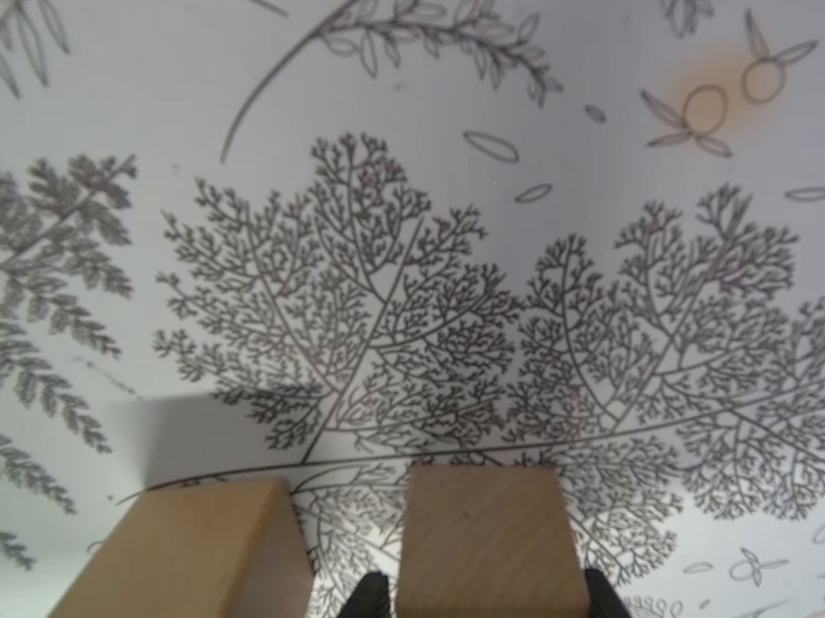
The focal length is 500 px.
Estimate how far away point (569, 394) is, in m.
0.10
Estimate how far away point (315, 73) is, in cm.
7.2
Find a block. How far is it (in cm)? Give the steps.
Position in the image: (491, 599)
Endpoints: (396, 596), (587, 596)
Apparent size = 587 - 396 = 191 px
Physical size ~ 2.9 cm
Depth = focal length * physical size / apparent size = 500 * 2.9 / 191 = 7.6 cm
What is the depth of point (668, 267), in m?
0.09
